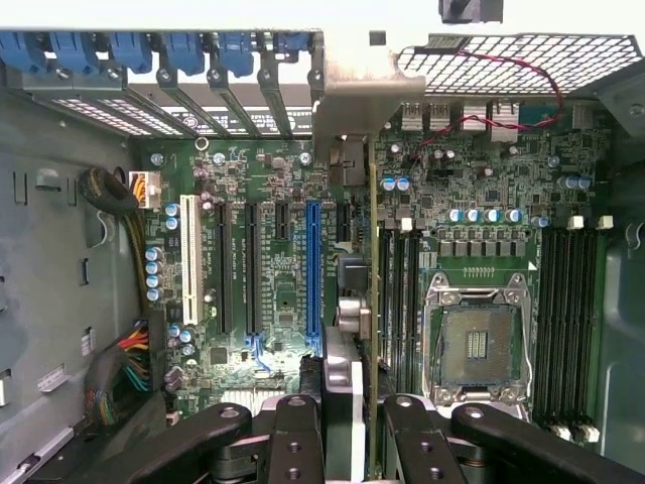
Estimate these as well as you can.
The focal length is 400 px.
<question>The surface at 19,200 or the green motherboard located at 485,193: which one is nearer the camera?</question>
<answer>The surface at 19,200.</answer>
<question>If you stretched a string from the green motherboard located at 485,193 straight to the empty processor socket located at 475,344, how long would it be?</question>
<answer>0.106 metres.</answer>
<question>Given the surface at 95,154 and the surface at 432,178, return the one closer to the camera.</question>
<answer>The surface at 95,154.</answer>
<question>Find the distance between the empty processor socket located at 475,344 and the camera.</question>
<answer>0.279 metres.</answer>
